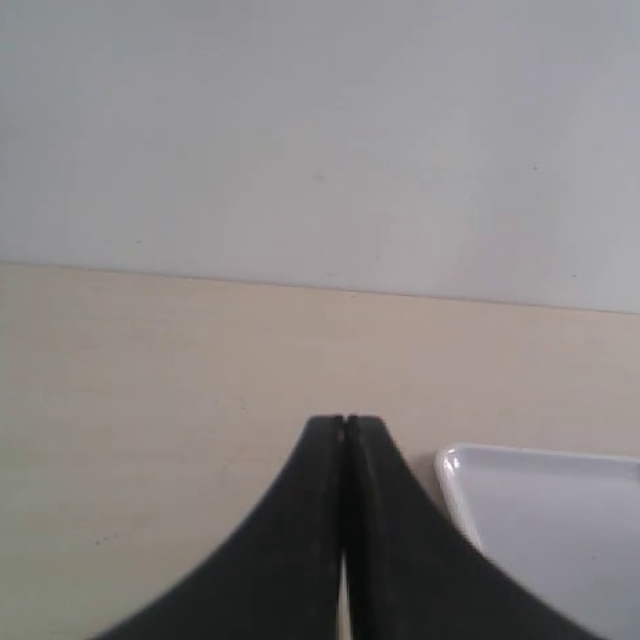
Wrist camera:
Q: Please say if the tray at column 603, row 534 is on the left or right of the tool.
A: right
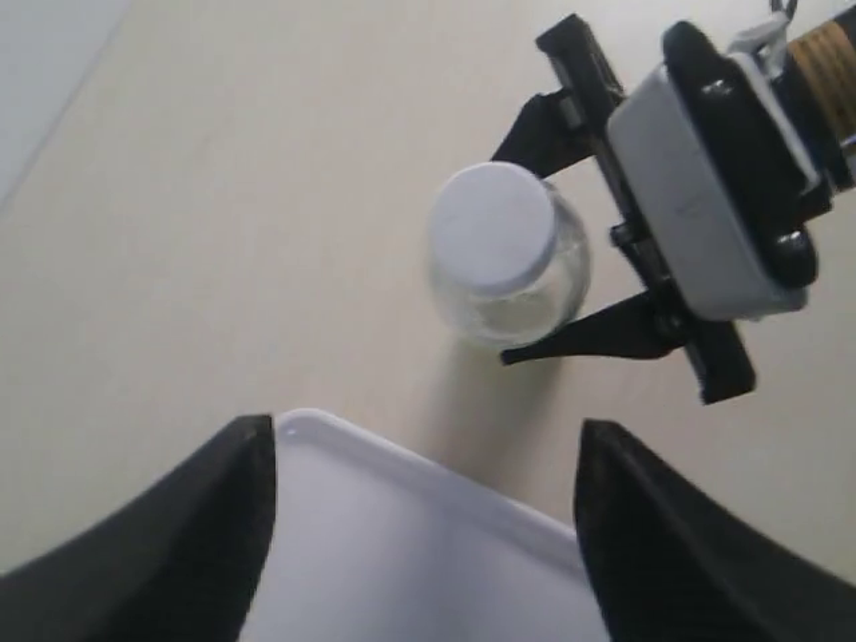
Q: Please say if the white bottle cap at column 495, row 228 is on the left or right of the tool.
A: right
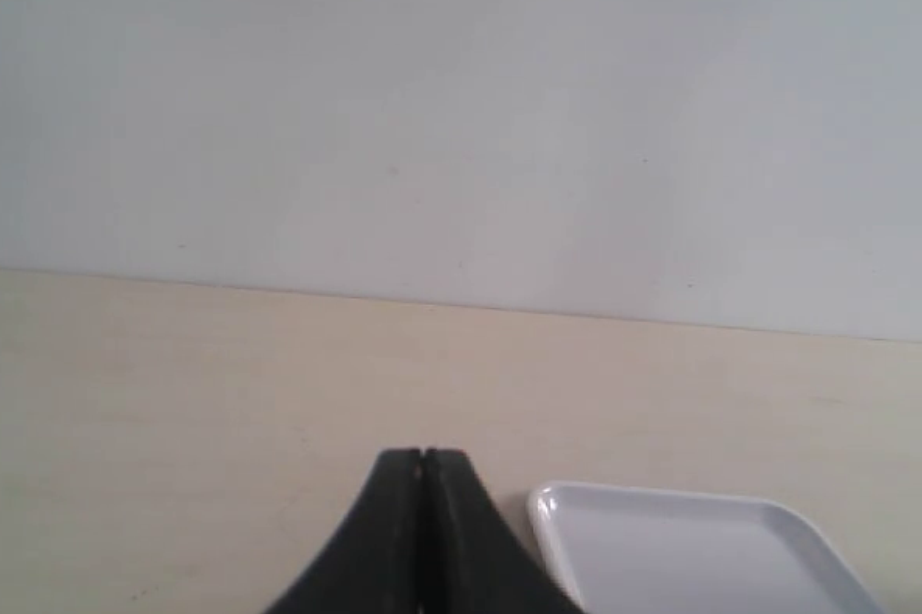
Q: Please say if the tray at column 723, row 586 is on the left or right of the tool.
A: right
